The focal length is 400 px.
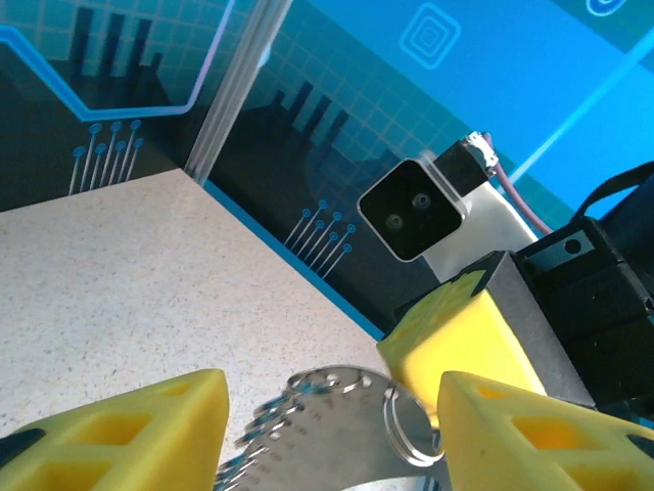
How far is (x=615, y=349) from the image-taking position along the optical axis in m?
0.143

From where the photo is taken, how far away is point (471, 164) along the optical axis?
0.180 meters

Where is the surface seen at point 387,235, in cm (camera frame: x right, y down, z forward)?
(3.1, -0.5, 20.1)

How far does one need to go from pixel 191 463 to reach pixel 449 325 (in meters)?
0.079

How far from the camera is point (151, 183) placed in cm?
76.0

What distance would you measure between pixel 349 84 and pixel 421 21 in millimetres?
148

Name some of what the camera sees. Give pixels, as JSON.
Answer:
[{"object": "keyring", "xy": [327, 440]}]

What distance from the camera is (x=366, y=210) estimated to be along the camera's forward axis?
7.91 inches

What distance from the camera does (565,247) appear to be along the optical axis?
0.162m

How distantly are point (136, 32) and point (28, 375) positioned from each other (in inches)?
17.49

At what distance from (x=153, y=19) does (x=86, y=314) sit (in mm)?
404

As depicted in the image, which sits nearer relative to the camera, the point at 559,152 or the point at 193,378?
the point at 193,378

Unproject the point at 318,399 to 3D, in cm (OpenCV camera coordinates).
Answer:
(-0.2, 4.0, 10.2)

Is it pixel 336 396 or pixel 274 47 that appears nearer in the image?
pixel 336 396

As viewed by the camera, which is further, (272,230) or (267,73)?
(272,230)

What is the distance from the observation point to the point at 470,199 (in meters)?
0.191

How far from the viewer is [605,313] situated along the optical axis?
147 millimetres

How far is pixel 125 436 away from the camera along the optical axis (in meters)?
0.072
